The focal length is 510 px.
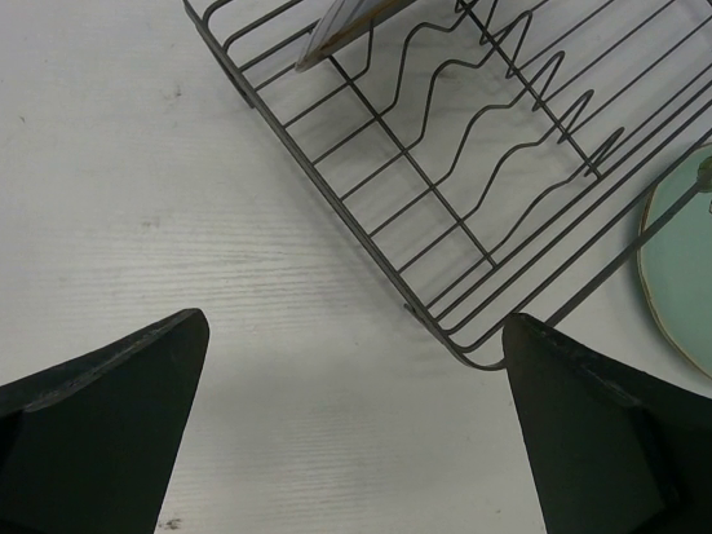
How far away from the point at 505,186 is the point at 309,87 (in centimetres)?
15.8

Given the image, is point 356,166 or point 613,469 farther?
point 356,166

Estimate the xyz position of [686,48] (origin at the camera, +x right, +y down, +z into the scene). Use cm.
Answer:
(27.7, -18.3, 40.8)

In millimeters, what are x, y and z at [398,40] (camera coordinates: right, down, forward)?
(31, -165, 366)

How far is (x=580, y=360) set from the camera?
0.101 metres

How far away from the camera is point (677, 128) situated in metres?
0.398

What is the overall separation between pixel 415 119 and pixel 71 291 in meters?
0.253

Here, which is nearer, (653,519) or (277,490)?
(653,519)

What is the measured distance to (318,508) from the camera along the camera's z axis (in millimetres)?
323

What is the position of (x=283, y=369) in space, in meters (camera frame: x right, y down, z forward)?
(-0.047, 0.066, 0.330)

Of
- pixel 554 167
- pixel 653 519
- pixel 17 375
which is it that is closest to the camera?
pixel 653 519

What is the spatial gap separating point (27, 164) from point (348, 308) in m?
0.222

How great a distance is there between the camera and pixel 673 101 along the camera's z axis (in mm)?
400

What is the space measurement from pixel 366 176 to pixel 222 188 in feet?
0.317

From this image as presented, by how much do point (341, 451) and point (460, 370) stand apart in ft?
0.318

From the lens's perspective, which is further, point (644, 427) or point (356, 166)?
point (356, 166)

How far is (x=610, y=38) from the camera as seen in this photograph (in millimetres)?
396

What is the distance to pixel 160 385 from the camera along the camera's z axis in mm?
120

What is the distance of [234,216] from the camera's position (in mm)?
337

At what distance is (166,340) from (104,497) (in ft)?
0.123

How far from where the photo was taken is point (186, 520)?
311 millimetres

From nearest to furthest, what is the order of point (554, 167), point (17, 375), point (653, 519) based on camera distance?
1. point (653, 519)
2. point (17, 375)
3. point (554, 167)

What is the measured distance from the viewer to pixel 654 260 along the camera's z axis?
377mm
